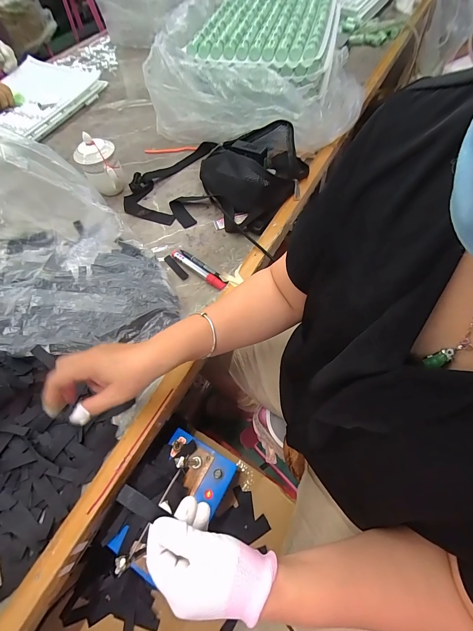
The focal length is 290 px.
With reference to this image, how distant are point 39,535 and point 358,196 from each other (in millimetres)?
513

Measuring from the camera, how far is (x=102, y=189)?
661mm

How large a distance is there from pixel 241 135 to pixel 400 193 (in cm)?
57.5

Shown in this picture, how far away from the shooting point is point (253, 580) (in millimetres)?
249

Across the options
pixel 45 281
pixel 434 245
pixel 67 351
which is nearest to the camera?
pixel 434 245

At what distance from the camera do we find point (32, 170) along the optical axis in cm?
52.7

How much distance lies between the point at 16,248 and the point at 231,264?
434mm

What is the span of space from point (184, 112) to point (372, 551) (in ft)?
2.885

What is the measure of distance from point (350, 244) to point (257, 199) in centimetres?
40.1

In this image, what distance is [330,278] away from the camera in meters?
0.279

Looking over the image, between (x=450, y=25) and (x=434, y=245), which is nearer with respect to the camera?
(x=434, y=245)

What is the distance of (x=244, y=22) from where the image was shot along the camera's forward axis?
718mm

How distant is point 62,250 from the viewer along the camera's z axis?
0.579 m

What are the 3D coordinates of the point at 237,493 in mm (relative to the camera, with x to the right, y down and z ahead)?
(3, 326, 523)

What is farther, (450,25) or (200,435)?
(450,25)

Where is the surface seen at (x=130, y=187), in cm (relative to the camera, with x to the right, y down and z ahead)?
(-25.2, -30.6, 68.0)

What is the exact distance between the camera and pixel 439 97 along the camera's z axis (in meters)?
0.190

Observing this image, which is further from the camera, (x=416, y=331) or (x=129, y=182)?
(x=129, y=182)

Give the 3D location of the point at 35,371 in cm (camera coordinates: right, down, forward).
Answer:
(-30.6, 8.6, 43.5)

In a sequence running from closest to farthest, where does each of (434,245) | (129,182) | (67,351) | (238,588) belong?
(434,245)
(238,588)
(67,351)
(129,182)

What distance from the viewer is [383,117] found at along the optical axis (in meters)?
0.213

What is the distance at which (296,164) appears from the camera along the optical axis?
60.9cm

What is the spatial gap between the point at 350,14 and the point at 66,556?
1671mm
